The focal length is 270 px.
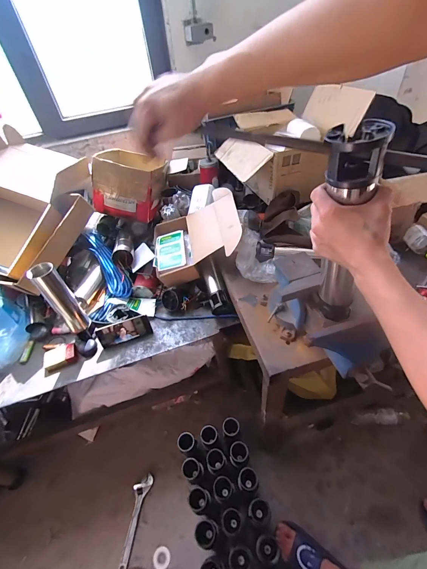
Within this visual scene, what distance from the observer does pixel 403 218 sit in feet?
2.645

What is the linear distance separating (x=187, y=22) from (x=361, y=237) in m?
1.390

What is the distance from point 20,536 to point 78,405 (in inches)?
21.38

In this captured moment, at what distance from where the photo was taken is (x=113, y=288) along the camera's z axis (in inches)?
36.92

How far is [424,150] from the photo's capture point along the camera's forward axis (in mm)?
999

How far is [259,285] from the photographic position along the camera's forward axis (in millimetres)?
804

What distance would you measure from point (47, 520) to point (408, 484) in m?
1.457

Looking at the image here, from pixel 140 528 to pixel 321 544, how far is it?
0.650 metres

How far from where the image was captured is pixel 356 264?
339mm

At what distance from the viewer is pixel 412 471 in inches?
41.76

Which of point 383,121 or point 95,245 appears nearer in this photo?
point 383,121

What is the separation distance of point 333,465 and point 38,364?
114.8cm

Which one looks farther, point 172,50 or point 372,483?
point 172,50

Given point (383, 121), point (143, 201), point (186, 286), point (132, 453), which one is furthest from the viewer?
point (132, 453)

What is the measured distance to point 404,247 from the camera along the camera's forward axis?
0.908 m

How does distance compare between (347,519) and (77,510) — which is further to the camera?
(77,510)

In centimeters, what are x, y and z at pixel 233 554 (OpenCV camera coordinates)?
(5.5, 73.8, 73.3)

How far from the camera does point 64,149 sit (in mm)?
1342

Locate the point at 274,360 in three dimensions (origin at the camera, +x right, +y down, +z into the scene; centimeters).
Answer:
(14.9, 18.5, 64.9)

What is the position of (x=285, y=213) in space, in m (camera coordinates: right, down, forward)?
(0.234, -0.231, 0.871)

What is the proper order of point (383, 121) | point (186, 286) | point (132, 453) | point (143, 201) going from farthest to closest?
point (132, 453) > point (143, 201) > point (186, 286) > point (383, 121)

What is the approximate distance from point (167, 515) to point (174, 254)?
990mm

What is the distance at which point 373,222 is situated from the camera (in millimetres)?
333
